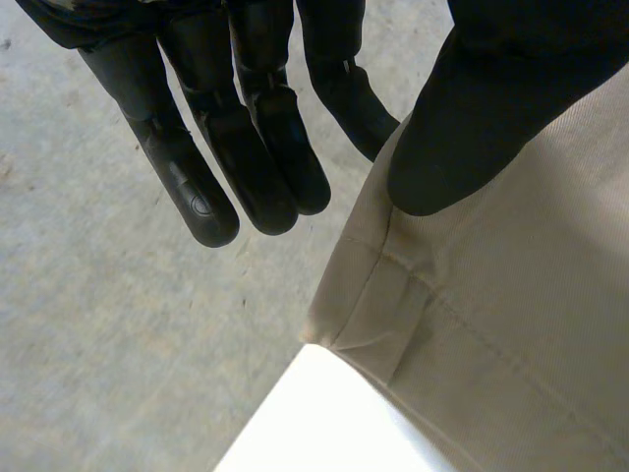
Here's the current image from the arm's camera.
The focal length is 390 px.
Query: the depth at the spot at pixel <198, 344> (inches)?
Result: Approximately 19.0 in
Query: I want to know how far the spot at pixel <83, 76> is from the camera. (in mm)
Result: Approximately 445 mm
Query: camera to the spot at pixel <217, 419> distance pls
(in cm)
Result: Approximately 49.1 cm
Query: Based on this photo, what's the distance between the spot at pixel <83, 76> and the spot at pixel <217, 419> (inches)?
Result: Approximately 17.6 in
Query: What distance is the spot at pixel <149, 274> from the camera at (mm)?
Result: Approximately 468 mm
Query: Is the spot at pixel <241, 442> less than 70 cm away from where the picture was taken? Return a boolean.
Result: True
